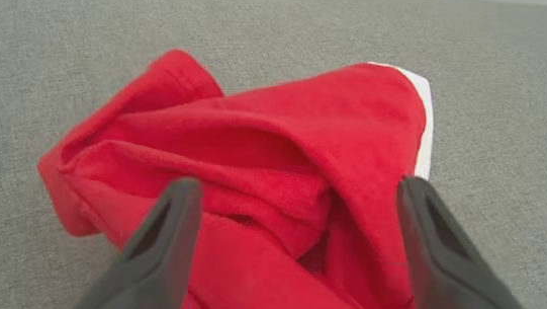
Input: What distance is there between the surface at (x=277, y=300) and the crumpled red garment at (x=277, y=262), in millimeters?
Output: Around 10 mm, point to point.
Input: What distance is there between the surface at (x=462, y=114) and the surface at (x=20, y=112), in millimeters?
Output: Around 275 mm, point to point.
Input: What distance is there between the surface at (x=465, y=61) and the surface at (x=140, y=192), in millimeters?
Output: Around 319 mm, point to point.
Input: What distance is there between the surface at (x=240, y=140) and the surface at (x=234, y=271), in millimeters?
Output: Around 42 mm, point to point.
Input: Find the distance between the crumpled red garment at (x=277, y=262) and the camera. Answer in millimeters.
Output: It's 133 mm away.
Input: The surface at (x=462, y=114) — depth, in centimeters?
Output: 34.2 cm.
